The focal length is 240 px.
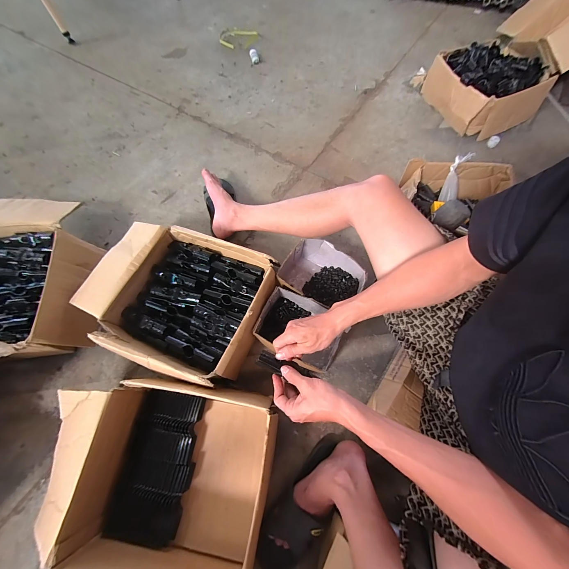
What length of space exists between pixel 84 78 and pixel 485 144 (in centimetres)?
167.6

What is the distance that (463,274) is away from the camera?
0.379m

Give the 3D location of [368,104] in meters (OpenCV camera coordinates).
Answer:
(0.350, -0.746, 1.014)

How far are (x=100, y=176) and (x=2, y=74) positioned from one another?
2.679 ft

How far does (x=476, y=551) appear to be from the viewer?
261mm

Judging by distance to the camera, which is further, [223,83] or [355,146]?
[223,83]

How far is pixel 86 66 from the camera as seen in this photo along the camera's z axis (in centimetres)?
109.9

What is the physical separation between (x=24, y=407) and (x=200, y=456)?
0.461 meters

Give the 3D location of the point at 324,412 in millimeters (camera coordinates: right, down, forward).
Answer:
(60, 191, 365)

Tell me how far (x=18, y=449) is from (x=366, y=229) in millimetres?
935

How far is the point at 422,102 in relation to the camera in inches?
40.59

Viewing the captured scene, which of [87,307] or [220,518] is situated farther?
[87,307]

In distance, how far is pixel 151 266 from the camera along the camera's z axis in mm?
638

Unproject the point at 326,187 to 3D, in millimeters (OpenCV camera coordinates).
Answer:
(149, -339, 857)

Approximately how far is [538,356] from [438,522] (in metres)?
0.240

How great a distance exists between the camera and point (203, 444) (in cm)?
55.7

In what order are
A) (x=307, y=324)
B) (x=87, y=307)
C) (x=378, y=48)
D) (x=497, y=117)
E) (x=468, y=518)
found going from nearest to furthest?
(x=468, y=518) < (x=307, y=324) < (x=87, y=307) < (x=497, y=117) < (x=378, y=48)

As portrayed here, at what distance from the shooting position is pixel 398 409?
1.550 feet

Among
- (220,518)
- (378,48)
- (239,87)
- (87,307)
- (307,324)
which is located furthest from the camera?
(378,48)

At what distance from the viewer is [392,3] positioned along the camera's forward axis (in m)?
1.333

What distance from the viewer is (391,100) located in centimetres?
102.4

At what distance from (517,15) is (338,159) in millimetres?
1093

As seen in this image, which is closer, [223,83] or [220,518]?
[220,518]
